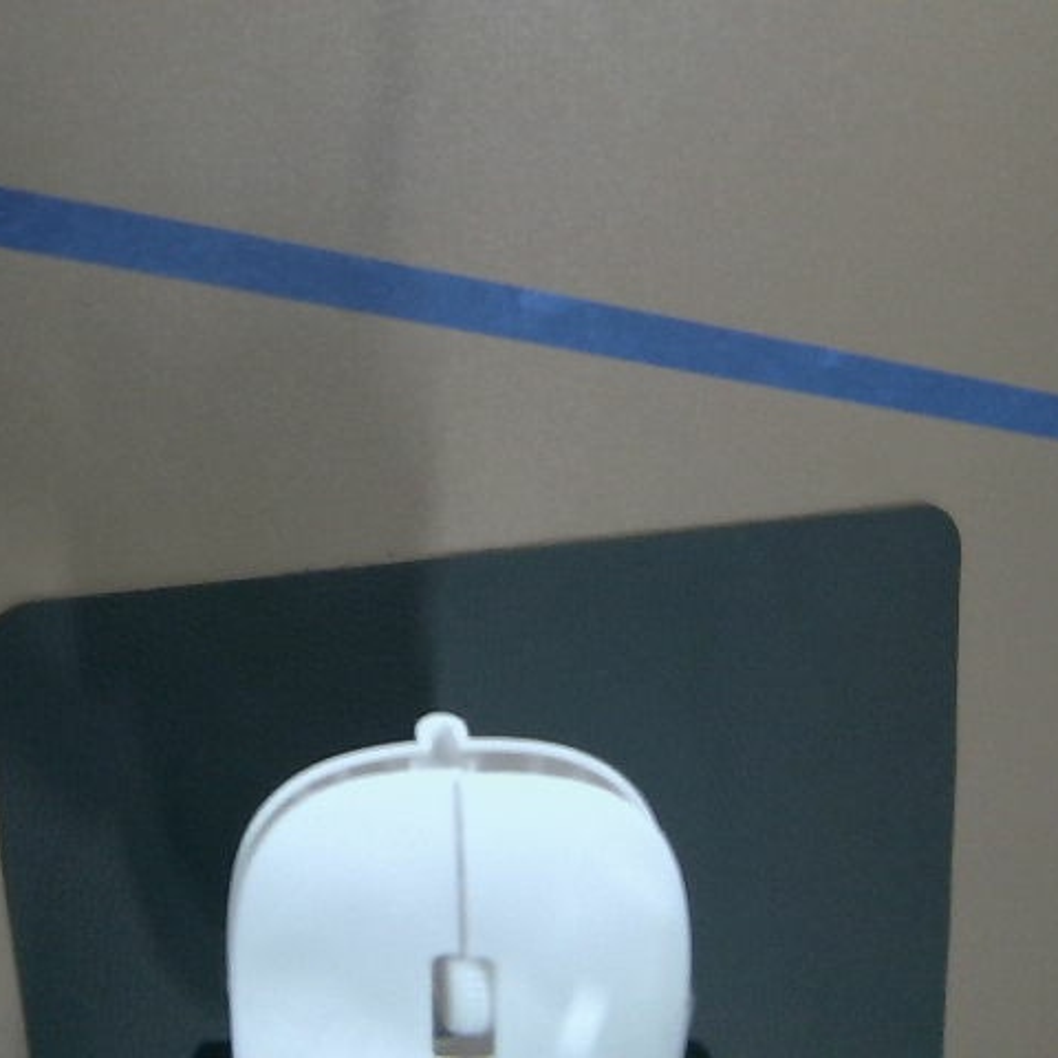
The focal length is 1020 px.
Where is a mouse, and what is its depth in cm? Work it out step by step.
Position in the image: (450, 893)
Opposite edges: (232, 884), (684, 884)
Span in the image = 684 - 232 = 452 px
Actual span ≈ 5.9 cm
Distance from the camera = focal length · actual span / span in the image = 1020 · 5.9 / 452 = 13.3 cm
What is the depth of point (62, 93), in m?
0.17
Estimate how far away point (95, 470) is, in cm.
17.9
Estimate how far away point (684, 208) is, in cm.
19.8
